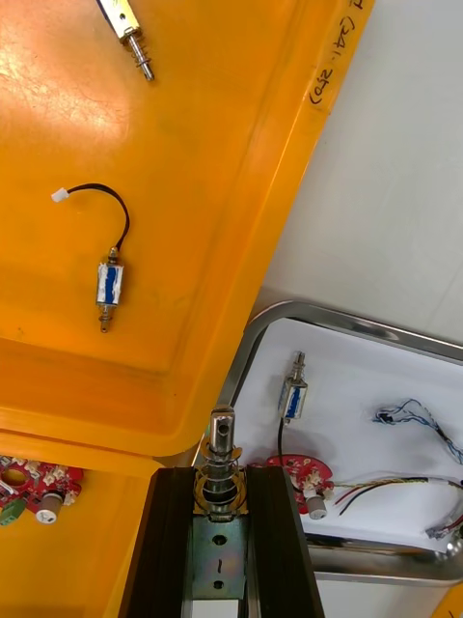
<question>Relative to pixel x=382, y=106, how far back does pixel x=363, y=376 sit?</question>
<answer>about 6.7 cm</answer>
<question>How far is pixel x=63, y=243 from where the picture was taken?</question>
<answer>about 24.7 cm</answer>
<question>How far off is pixel x=63, y=243 from pixel x=417, y=194?</question>
<answer>about 25.1 cm</answer>
<question>Estimate the camera's range to pixel x=170, y=333.</question>
<answer>about 27.9 cm</answer>
<question>Of pixel x=417, y=194 and pixel x=117, y=42, which lies nearer to the camera?</question>
<answer>pixel x=117, y=42</answer>
